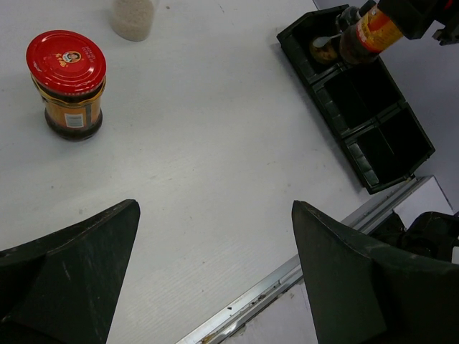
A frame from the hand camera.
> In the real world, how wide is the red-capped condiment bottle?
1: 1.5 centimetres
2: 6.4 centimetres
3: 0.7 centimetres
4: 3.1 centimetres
2
